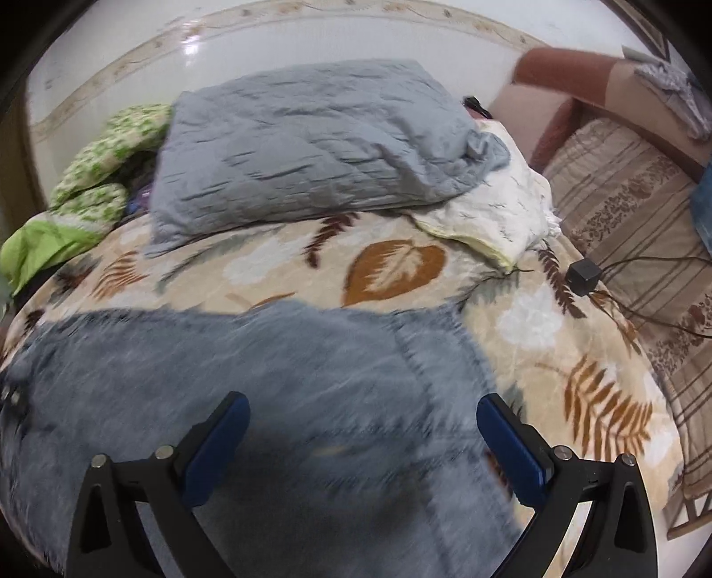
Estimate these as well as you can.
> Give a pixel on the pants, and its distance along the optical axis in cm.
<266, 378>, 18.4 cm
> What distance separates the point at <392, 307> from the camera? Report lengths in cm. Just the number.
30.6
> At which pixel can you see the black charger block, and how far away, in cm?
<583, 276>, 30.9 cm
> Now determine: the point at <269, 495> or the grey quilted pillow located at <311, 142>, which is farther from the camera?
grey quilted pillow located at <311, 142>
